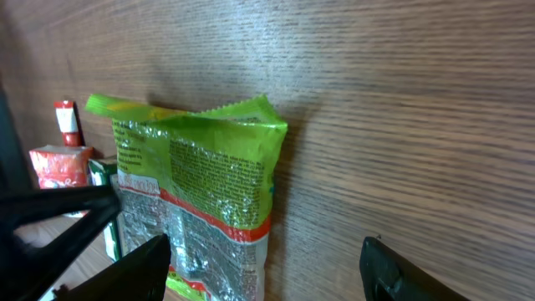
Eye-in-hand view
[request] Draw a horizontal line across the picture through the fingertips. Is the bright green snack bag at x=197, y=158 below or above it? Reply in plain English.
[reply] In the picture, the bright green snack bag at x=197, y=158 is above the fingertips.
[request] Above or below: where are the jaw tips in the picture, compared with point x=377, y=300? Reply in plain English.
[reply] In the picture, the jaw tips are above point x=377, y=300.
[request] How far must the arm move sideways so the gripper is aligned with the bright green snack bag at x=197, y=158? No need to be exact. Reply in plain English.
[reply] Around 0.04 m left.
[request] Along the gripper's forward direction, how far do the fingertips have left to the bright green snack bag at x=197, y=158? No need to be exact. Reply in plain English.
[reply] 0.06 m from the fingertips.
